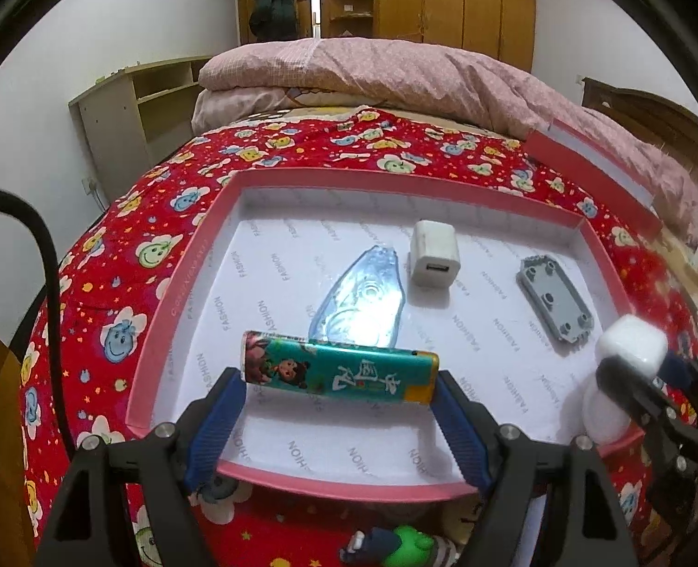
**Question:** What is the true 3D distance from point <284, 190> to point <184, 97> (cm)?
**Answer:** 169.0 cm

**Question:** From this vantage point, how far off is point <533, 302> (cm)?
**Answer:** 15.8 cm

**Question:** Let me know whether point <544, 269> is farther from the camera than 8 cm. Answer yes or no.
**Answer:** yes

**Question:** Compare point <411, 403> with point <233, 138>: which one is closer to the camera?
**Answer:** point <411, 403>

**Question:** How much depth separates point <284, 190> from point <184, 97> (cm)?
**Answer:** 99.5 cm

**Question:** Please report the distance between the lens and point <166, 127>. Answer in cm.
**Answer:** 118.6 cm

